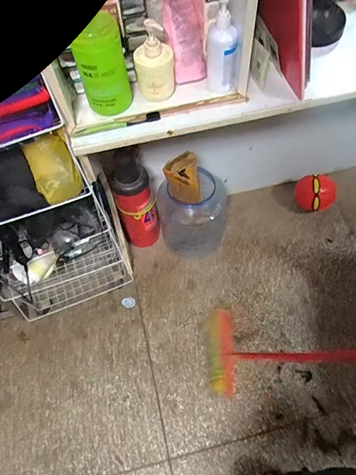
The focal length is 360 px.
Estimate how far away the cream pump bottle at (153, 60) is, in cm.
69.7
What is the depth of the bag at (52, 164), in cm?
81.2
